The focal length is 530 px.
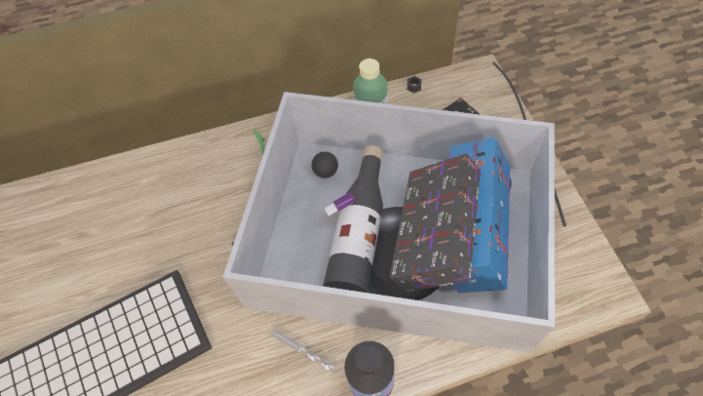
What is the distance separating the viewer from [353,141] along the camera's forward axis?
34.10 inches

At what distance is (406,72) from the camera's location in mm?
1222

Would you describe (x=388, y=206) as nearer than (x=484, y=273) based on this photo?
No

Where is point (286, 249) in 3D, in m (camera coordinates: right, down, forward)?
(-0.097, 0.077, 0.800)

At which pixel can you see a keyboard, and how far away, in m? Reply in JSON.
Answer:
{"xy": [84, 366], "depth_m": 0.718}

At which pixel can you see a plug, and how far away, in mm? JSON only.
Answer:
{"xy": [340, 204], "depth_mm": 734}

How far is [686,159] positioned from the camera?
1.765 metres

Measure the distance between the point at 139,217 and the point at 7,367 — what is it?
260 mm

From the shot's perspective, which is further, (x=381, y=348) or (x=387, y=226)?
(x=387, y=226)

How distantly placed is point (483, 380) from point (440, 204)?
3.151 ft

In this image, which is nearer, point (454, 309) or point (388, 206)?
point (454, 309)

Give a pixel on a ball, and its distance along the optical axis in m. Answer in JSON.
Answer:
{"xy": [325, 165], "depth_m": 0.825}

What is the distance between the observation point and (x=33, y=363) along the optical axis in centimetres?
72.5

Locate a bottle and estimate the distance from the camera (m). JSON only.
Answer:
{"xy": [357, 229], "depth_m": 0.721}

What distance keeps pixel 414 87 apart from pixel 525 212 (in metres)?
0.297

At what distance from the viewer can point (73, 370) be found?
71.7cm

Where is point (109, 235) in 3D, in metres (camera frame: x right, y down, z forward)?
(-0.370, 0.058, 0.835)

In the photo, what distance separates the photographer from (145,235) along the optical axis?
83.1 centimetres

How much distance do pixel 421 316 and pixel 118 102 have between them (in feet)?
2.466

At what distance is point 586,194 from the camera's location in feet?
5.649

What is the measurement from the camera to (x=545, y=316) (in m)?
0.617
